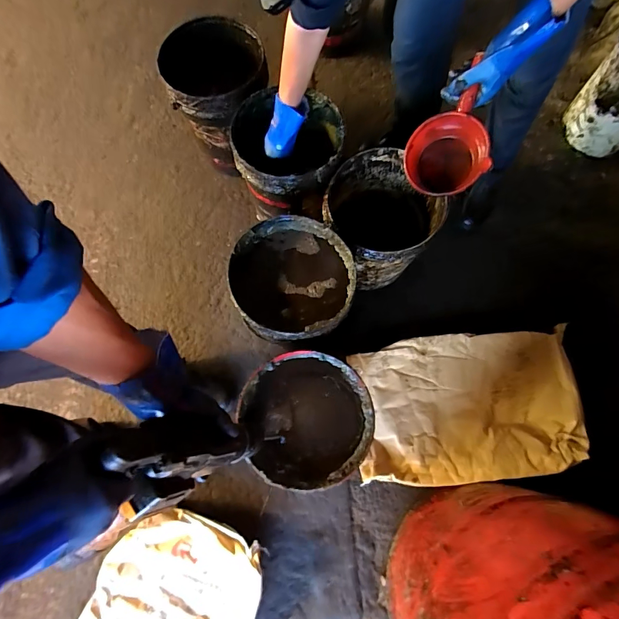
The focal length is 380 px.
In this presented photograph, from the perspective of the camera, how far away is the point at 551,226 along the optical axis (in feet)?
4.425

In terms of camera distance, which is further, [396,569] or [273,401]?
[396,569]

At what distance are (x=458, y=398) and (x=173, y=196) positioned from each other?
4.243 feet

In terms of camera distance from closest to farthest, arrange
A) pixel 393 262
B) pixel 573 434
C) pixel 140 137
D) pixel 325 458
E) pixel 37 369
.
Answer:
1. pixel 37 369
2. pixel 325 458
3. pixel 393 262
4. pixel 573 434
5. pixel 140 137

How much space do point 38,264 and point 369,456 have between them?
1.031m

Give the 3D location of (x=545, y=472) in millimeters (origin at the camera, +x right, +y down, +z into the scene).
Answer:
(662, 457, 1059)

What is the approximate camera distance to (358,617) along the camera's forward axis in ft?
3.433

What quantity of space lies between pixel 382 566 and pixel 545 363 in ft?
2.579

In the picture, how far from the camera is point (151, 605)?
103.5 cm

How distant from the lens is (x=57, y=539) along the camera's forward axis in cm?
34.5

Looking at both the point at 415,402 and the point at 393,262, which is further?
the point at 415,402

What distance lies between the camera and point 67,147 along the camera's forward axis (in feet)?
5.735

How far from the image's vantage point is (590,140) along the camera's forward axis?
1.401 meters

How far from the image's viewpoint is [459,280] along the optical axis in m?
1.374

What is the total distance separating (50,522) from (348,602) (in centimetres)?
101.9

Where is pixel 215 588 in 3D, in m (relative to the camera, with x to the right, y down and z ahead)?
(-0.259, 0.771, 1.040)

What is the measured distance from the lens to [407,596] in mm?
883

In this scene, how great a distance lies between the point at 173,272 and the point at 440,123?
976 millimetres

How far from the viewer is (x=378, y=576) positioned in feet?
3.562

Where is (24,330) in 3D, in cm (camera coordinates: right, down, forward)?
(-24.9, 1.8, 32.9)

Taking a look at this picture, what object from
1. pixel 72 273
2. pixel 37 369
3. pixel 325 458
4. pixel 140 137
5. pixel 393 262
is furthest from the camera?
pixel 140 137

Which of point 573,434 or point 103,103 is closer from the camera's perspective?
point 573,434

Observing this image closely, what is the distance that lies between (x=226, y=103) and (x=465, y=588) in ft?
4.116
